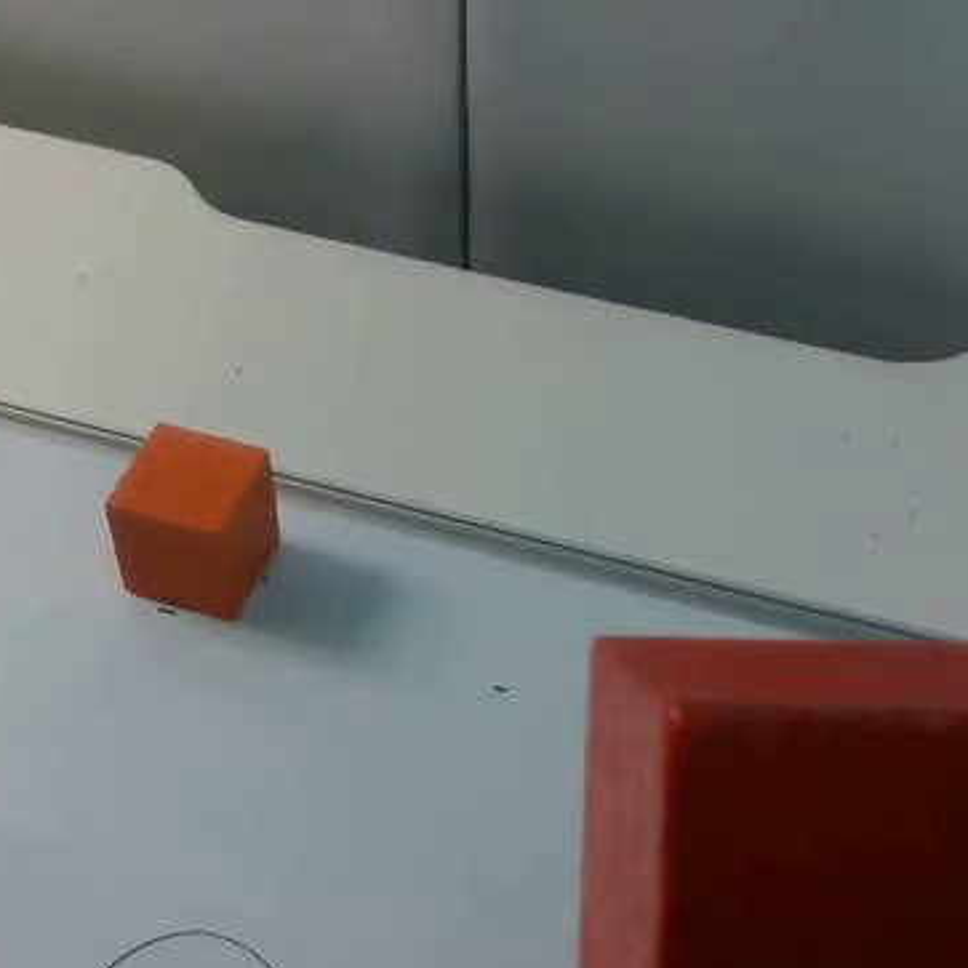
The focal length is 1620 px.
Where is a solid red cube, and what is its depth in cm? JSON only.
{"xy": [892, 926], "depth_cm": 10.0}
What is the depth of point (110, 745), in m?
0.611
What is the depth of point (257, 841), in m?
0.581
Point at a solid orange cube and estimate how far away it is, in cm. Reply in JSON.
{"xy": [193, 508], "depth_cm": 61.3}
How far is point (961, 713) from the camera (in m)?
0.099
